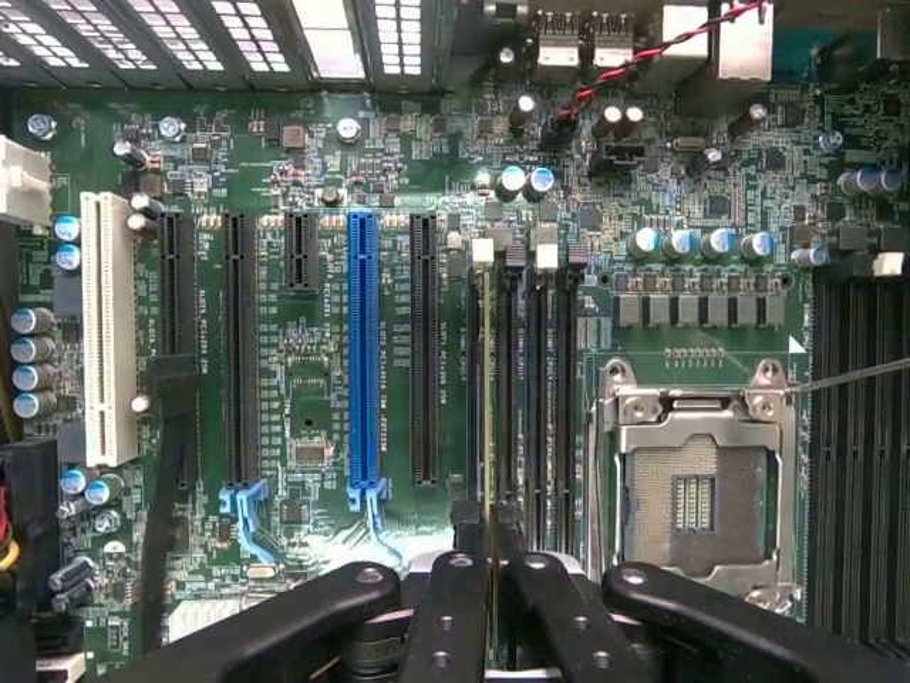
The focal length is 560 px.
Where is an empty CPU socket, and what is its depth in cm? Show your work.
Pixel: (697, 498)
Edge pixels: (617, 477), (795, 477)
Size in the image = 795 - 617 = 178 px
True size ≈ 6.6 cm
Distance = focal length * true size / size in the image = 560 * 6.6 / 178 = 20.8 cm
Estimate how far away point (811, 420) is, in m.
0.202
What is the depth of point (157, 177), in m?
0.185
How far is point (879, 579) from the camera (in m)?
0.202
